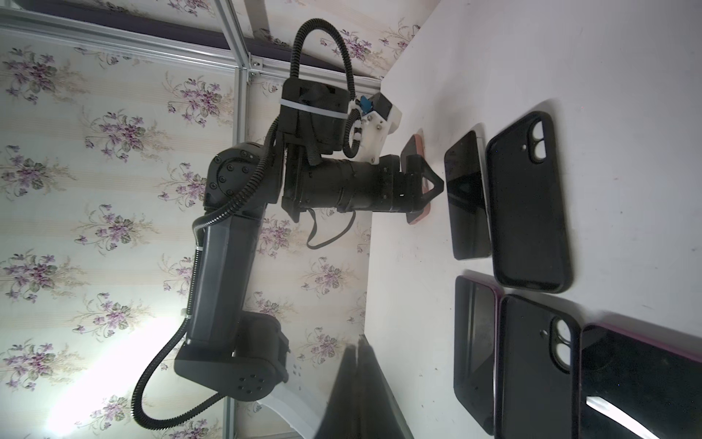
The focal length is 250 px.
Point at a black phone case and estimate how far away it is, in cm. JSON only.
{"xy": [527, 220], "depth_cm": 23.2}
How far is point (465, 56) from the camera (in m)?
0.344
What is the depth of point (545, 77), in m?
0.227
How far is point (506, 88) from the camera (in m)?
0.270
